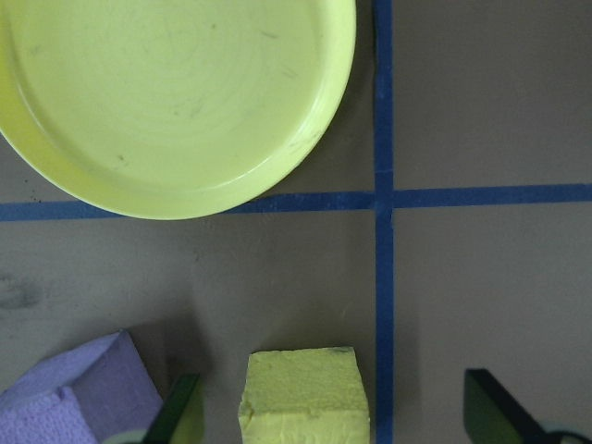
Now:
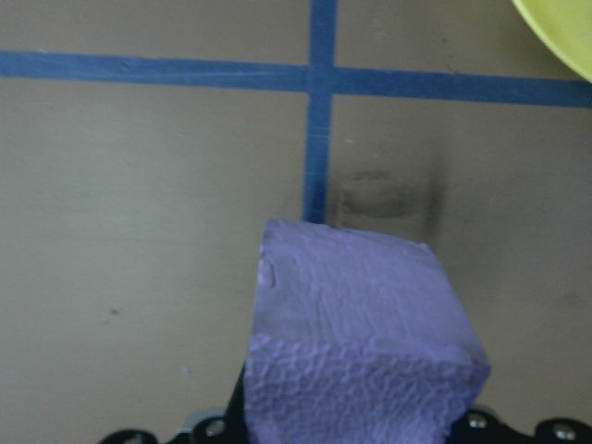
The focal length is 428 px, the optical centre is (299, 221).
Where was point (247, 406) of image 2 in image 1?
on the gripper
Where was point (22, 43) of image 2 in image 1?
out of view
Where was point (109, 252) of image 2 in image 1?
out of view
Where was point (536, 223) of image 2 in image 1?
[129, 303]
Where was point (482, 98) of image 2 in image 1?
[62, 217]
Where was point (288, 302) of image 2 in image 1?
out of view
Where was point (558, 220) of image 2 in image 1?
[145, 300]
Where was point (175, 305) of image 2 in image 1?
out of view
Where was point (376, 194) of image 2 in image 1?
[5, 291]
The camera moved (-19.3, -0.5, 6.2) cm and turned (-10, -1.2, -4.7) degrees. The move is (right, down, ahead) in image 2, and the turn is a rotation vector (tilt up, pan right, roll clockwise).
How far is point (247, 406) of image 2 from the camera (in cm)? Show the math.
In image 1: it moves with the camera, so can't triangulate
Depth: about 11.2 cm
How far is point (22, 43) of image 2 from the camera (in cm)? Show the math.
In image 1: out of view, so can't triangulate
Depth: about 16.6 cm
